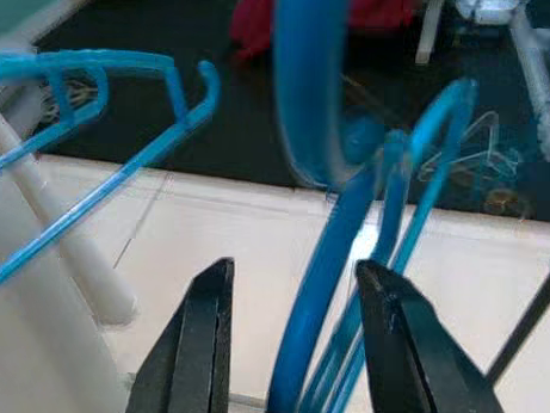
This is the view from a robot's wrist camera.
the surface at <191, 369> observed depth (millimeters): 74
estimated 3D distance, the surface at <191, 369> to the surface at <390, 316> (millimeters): 36
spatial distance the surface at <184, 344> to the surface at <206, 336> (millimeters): 4
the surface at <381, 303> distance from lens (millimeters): 90
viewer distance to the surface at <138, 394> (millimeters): 73
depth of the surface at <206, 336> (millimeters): 81
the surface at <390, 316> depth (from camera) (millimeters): 87
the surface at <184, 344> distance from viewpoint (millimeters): 79
